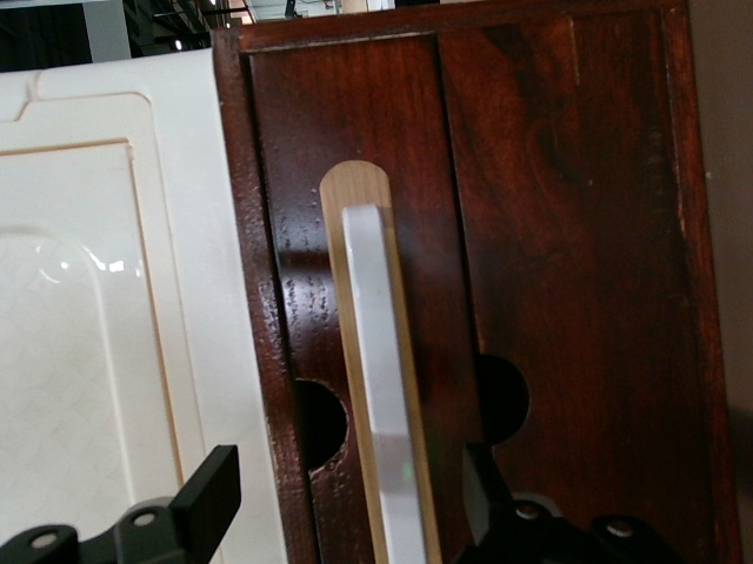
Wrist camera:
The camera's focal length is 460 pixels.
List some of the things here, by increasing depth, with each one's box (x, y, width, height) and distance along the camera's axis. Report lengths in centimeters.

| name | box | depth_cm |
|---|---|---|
| white wooden handle | [342, 204, 85, 360] | 16.2 |
| dark brown wooden cabinet | [215, 0, 526, 564] | 19.1 |
| white cabinet door | [0, 52, 286, 512] | 19.4 |

